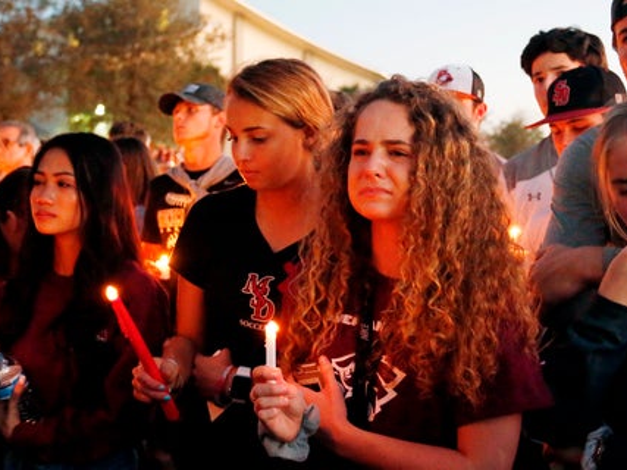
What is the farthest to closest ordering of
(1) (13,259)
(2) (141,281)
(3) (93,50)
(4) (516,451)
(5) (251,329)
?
(3) (93,50), (1) (13,259), (2) (141,281), (5) (251,329), (4) (516,451)

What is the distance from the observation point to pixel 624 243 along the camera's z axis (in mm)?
2582

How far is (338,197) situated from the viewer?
8.84 feet

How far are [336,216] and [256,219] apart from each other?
0.58 meters

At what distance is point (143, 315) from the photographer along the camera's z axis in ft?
11.9

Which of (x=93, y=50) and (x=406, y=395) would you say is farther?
(x=93, y=50)

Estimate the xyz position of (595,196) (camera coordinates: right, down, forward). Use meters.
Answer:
(0.86, -0.12, 2.67)

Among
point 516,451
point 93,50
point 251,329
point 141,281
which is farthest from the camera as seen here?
point 93,50

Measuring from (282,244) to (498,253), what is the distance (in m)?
0.87

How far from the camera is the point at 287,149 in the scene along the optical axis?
3.18 metres

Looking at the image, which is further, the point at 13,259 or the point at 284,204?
the point at 13,259

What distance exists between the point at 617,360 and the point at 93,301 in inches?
85.2

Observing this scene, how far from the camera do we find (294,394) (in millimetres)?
2147

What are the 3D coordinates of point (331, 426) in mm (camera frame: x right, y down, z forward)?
(47, 506, 2359)

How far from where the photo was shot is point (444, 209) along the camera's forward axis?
2444 millimetres

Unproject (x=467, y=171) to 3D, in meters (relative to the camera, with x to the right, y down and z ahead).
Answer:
(0.44, -0.18, 2.52)

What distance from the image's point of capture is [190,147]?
6.17m

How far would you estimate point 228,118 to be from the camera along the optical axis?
322 cm

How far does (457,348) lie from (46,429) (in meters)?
1.84

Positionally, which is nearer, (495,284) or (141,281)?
(495,284)

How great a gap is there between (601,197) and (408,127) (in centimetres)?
63

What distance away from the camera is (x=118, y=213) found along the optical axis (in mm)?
3899

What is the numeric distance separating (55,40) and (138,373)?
32.0 meters
